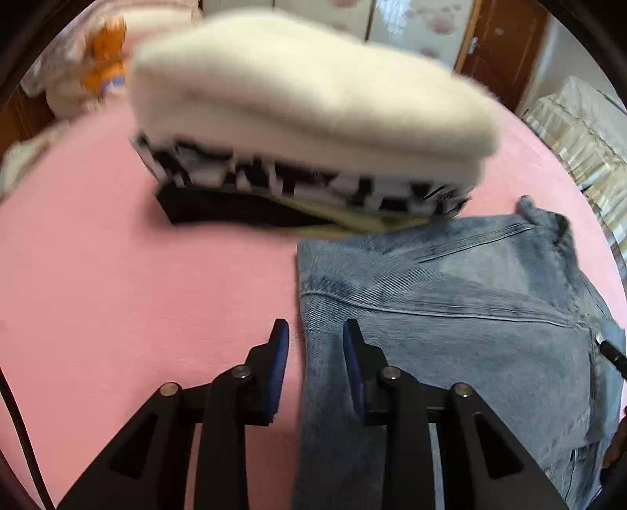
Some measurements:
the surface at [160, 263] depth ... 15 centimeters
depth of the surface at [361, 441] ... 10 centimeters
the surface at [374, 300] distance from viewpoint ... 14 centimeters
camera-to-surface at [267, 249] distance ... 16 centimeters
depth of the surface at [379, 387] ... 7 centimeters
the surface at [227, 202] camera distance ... 16 centimeters
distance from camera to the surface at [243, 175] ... 15 centimeters
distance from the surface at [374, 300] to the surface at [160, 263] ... 15 centimeters
